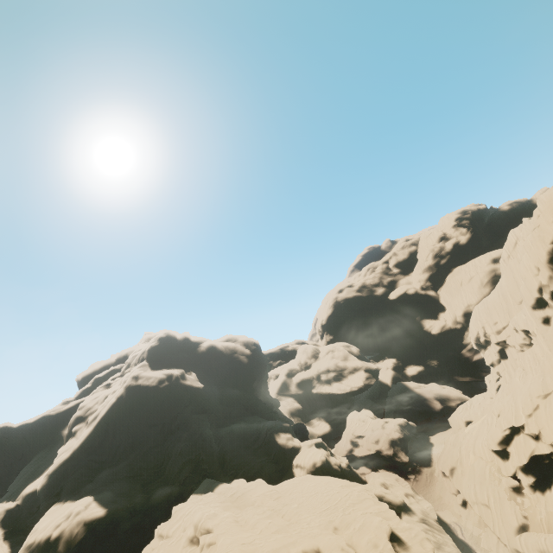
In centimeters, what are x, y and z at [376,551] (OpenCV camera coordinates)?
(843, 2323, 2334)

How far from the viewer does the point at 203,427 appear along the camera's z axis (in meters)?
48.0

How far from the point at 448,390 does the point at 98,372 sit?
9365 centimetres

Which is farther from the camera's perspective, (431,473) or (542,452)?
(431,473)

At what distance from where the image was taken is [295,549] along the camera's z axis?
22.4 metres

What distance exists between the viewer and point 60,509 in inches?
1350

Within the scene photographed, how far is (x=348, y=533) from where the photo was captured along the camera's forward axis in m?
25.3

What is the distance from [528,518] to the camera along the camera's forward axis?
31.7m

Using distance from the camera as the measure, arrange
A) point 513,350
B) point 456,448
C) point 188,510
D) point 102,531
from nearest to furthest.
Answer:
1. point 188,510
2. point 102,531
3. point 456,448
4. point 513,350

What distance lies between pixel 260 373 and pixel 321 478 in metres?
35.7

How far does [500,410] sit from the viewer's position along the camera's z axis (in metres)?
40.4

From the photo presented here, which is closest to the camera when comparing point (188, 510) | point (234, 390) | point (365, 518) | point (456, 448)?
point (365, 518)

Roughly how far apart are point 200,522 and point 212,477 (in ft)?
57.1

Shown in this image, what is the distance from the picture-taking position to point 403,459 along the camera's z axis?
52938mm

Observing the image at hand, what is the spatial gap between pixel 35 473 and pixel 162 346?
27.7 metres

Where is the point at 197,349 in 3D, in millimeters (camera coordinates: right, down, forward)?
(-19765, 18253, 69125)

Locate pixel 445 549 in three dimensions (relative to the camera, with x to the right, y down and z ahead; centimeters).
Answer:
(1887, 3055, 3089)

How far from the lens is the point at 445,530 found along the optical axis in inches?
1469

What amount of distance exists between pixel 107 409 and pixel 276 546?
121ft

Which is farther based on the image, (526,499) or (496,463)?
(496,463)

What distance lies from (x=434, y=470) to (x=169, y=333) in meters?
61.7

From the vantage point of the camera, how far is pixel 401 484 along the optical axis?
1684 inches

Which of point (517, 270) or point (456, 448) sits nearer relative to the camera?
point (456, 448)
